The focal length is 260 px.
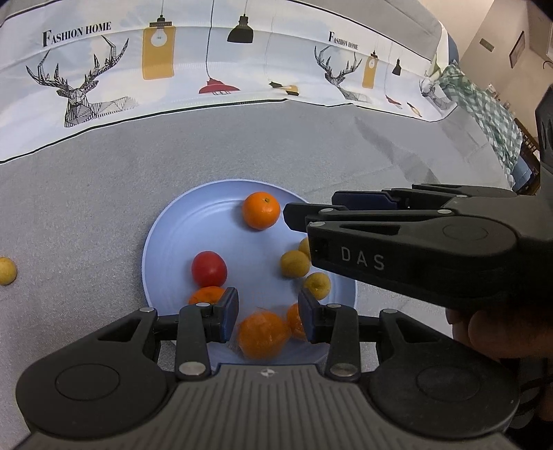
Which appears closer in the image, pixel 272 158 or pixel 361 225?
pixel 361 225

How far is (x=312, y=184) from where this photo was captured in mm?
351

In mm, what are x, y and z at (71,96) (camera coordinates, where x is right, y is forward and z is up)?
(-344, 297, 234)

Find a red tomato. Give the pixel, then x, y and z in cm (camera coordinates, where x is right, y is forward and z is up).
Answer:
(209,268), at (-5.1, 21.1, -3.0)

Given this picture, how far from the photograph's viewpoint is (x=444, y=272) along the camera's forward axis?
67 mm

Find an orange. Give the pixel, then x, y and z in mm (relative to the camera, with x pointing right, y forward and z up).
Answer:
[264,334], at (-4, 185, -77)

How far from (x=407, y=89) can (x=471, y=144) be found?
1.115ft

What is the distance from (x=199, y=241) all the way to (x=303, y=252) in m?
0.10

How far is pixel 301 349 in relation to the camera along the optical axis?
8.17 inches

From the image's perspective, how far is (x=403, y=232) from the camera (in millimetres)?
85

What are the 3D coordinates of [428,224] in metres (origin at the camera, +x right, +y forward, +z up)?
(0.063, 0.088, 0.003)

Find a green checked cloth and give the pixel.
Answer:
(484,104)

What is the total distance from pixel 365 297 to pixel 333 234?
0.20 meters

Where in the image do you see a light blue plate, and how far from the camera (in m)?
[173, 239], 0.233 m

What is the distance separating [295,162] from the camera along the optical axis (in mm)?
366

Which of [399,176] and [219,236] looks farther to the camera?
[399,176]

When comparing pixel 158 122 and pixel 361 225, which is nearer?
pixel 361 225

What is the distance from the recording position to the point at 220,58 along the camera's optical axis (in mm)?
438

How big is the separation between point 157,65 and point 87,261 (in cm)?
38.8

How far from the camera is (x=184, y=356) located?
0.07 meters

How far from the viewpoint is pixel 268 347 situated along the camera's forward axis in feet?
0.60
